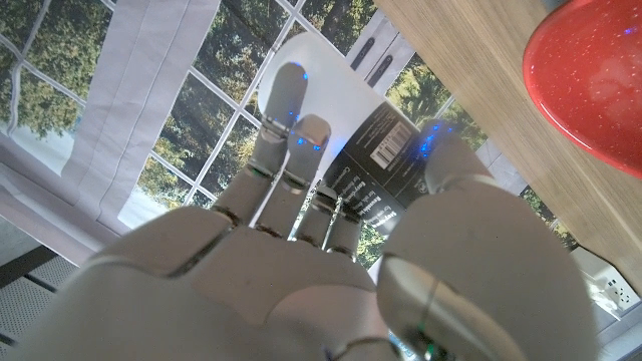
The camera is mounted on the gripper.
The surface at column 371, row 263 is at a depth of 56.0 cm.
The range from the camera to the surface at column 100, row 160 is 51.6 cm.
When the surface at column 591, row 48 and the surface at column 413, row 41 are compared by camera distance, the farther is the surface at column 413, row 41.
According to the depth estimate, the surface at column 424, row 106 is 45.3 cm from the camera.
